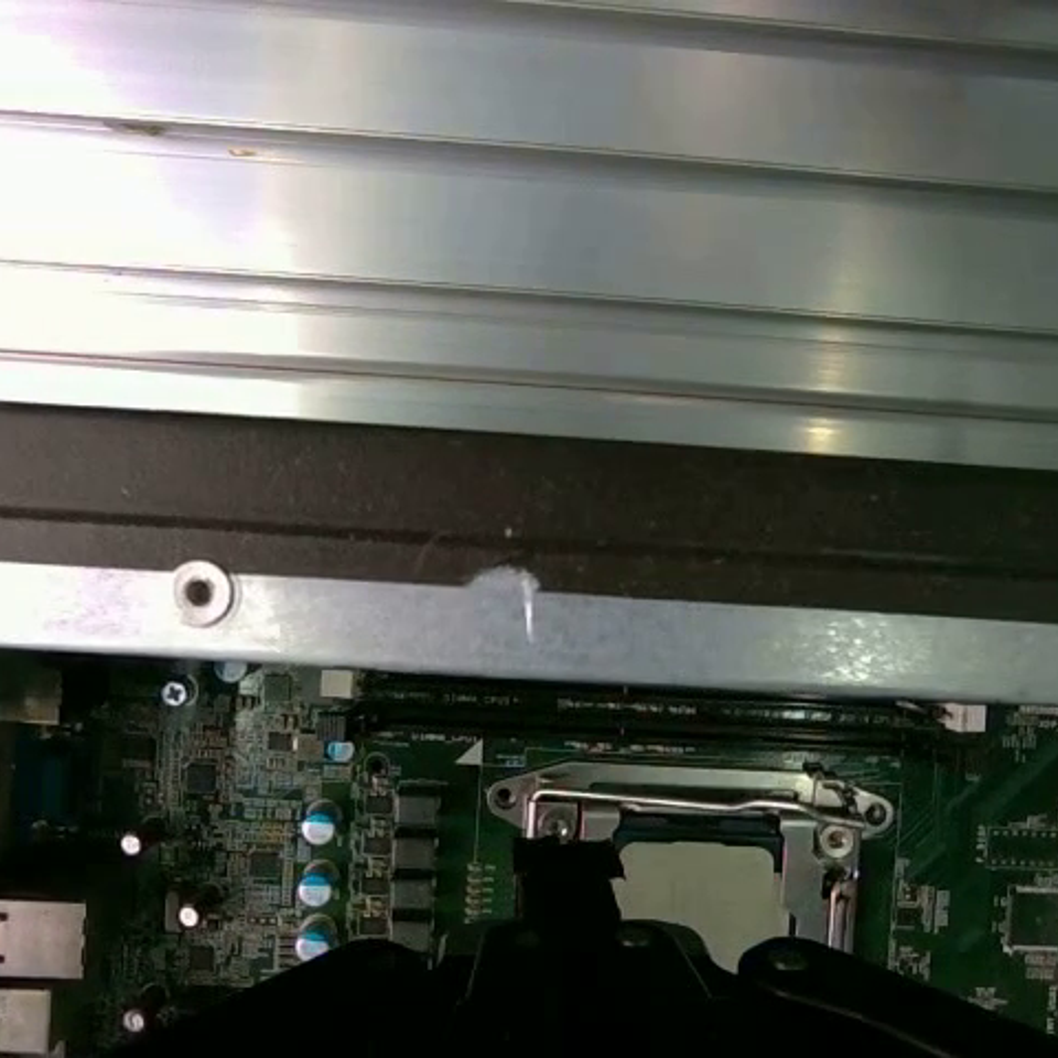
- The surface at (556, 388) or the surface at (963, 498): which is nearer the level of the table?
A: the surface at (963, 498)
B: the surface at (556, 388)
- B
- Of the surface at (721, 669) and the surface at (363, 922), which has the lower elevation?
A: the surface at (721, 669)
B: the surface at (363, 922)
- B
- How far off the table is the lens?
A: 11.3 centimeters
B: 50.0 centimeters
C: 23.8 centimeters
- C
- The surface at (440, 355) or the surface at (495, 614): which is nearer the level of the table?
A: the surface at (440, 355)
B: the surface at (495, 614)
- A
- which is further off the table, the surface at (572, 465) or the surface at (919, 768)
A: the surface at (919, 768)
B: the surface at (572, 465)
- B
